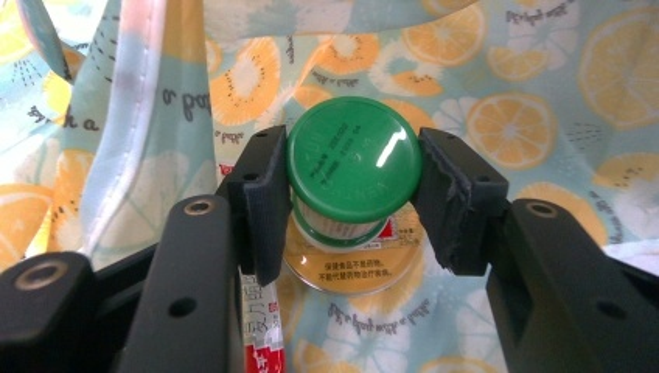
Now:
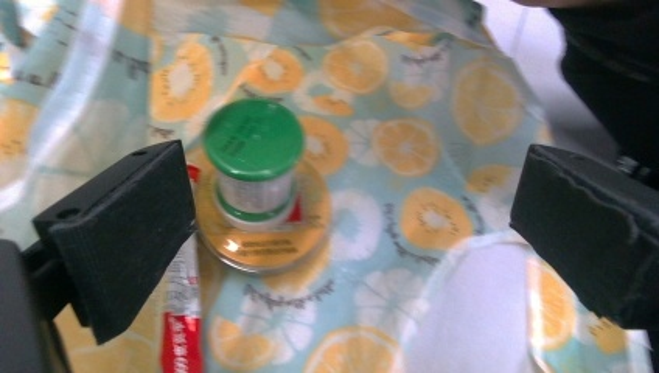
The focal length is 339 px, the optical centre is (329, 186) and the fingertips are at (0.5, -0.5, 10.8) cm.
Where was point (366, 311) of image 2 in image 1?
[470, 339]
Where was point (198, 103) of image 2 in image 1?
[266, 99]
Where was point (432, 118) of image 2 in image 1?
[547, 92]
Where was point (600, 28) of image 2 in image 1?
out of view
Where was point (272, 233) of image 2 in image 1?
[359, 253]
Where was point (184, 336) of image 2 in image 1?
[267, 369]
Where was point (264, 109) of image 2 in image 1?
[365, 112]
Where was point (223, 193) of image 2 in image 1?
[304, 215]
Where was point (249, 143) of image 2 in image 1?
[344, 164]
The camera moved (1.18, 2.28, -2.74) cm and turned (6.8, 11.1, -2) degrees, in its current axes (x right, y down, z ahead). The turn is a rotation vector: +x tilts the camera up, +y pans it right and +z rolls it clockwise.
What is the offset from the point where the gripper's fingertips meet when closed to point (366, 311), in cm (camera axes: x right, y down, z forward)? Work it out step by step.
Match in image 1: (470, 339)
Lens distortion: small
Without the rotation = (470, 339) rotated by (-6.8, -11.1, 2) degrees = (398, 383)
Parallax in y = 383 - 311 = 72 px
Pixels from centre = 383 - 186 = 197 px
Depth = (focal length × move down - pixels from centre × move ahead) / parallax = (339 × 2.28 - 197 × (-2.74)) / 72 = (772.92 - (-539.78)) / 72 = 1312.7 / 72 = 18.2 cm
Right of the camera = (x - centre x) × depth / focal length = (366 - 329) × 18.2 / 339 = 2.0 cm
Down from the camera = (y - centre y) × depth / focal length = (311 - 186) × 18.2 / 339 = 6.7 cm
From the fingertips = (right, down, depth) - fingertips = (2.0, 6.7, 18.2) - (0.5, -0.5, 10.8) = (1.5, 7.2, 7.4) cm
Would closing now pinch that exact spot? no
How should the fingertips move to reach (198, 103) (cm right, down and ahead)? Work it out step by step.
Match in image 1: (266, 99)
Lens distortion: small
Without the rotation = (266, 99) rotated by (-6.8, -11.1, 2) degrees = (200, 134)
Parallax in y = 134 - 103 = 31 px
Pixels from centre = 134 - 186 = -52 px
Depth = (focal length × move down - pixels from centre × move ahead) / parallax = (339 × 2.28 - (-52) × (-2.74)) / 31 = (772.92 - 142.48) / 31 = 630.44 / 31 = 20.3 cm
Right of the camera = (x - centre x) × depth / focal length = (198 - 329) × 20.3 / 339 = -7.8 cm
Down from the camera = (y - centre y) × depth / focal length = (103 - 186) × 20.3 / 339 = -5.0 cm
From the fingertips = (right, down, depth) - fingertips = (-7.8, -5.0, 20.3) - (0.5, -0.5, 10.8) = (-8.3, -4.5, 9.5) cm
Would closing now pinch that exact spot? no
